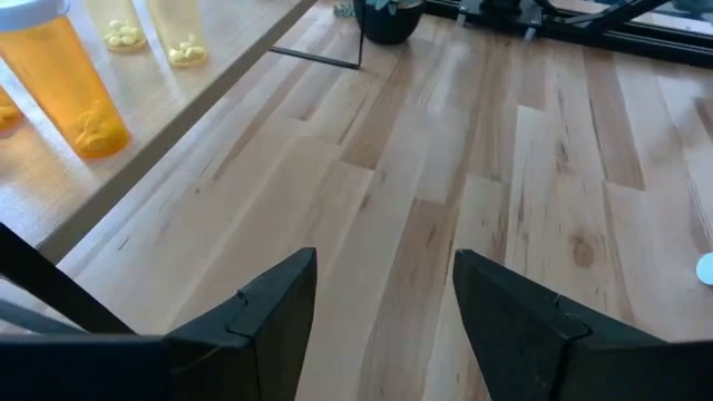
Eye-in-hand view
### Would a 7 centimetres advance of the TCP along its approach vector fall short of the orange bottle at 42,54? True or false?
False

